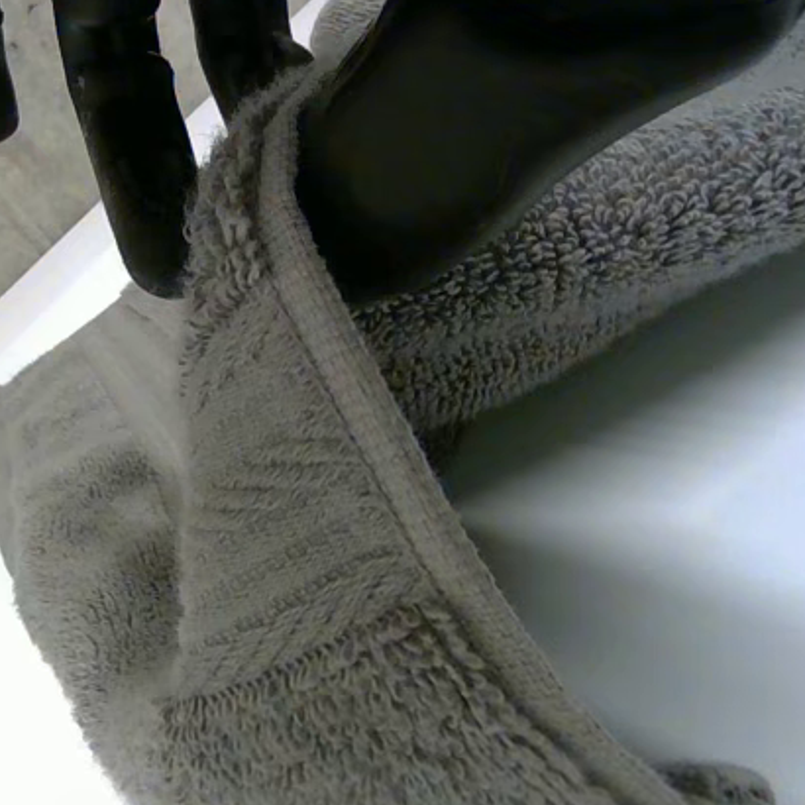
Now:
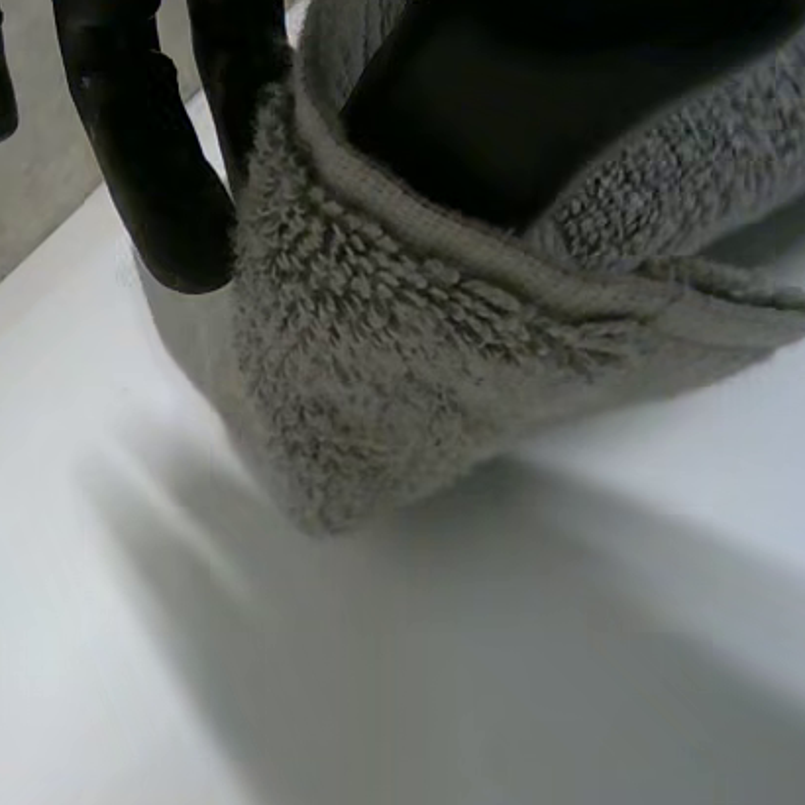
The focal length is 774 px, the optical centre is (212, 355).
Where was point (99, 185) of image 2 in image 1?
out of view
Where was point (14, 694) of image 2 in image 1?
out of view
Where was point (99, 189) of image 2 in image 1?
out of view
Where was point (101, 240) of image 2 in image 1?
out of view
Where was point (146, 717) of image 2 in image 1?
out of view
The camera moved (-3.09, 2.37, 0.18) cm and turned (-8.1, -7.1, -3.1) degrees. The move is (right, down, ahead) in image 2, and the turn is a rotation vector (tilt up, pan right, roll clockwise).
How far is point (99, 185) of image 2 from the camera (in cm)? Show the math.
Same point in image 1: out of view, so can't triangulate
Depth ≈ 68.8 cm
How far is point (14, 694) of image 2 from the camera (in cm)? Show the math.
Same point in image 1: out of view, so can't triangulate
Depth ≈ 23.9 cm
